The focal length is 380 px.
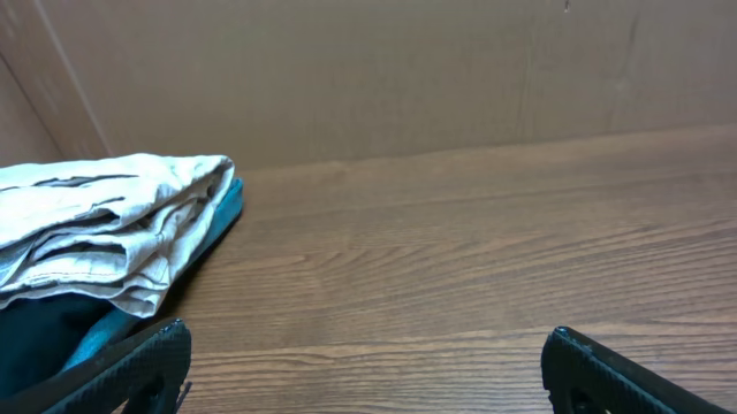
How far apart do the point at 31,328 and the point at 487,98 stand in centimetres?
57.5

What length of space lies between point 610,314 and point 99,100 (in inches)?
28.03

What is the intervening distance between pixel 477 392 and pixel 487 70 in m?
0.456

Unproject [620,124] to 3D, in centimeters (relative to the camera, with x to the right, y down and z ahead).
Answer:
(40.0, -13.4, 59.4)

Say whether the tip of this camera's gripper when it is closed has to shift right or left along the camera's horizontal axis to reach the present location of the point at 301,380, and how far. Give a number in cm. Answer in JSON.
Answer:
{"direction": "left", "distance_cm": 5.0}

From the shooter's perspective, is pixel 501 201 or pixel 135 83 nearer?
pixel 501 201

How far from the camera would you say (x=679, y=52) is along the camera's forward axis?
0.539 m

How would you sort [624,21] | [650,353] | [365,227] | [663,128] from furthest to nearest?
[663,128]
[624,21]
[365,227]
[650,353]

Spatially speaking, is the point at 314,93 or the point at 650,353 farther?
the point at 314,93

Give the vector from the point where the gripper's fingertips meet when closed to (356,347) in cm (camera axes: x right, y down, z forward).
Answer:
(-1.0, 7.6, 19.9)

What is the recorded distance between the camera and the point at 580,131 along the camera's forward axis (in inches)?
23.63

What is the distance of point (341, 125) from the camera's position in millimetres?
592

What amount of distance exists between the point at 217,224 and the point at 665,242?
0.468 meters

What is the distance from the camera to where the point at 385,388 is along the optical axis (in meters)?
0.261

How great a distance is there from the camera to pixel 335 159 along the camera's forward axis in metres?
0.621

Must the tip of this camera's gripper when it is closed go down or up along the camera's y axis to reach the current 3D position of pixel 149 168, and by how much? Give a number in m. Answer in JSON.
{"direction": "up", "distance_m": 0.074}

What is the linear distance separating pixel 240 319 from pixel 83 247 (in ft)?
0.435

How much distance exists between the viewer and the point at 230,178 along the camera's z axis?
0.474 metres

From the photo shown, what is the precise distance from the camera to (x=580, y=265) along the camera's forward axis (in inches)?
13.71

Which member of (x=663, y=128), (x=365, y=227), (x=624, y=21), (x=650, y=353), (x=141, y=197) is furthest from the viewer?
(x=663, y=128)

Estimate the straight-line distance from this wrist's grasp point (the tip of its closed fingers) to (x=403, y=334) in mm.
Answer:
218

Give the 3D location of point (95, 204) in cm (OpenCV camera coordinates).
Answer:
(-20.9, -0.3, 28.2)

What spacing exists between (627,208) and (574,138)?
21.7 centimetres

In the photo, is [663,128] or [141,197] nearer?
[141,197]

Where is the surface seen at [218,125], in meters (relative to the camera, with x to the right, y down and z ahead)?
(-0.241, -0.131, 0.590)

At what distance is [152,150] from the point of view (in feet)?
2.003

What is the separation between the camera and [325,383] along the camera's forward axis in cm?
26.9
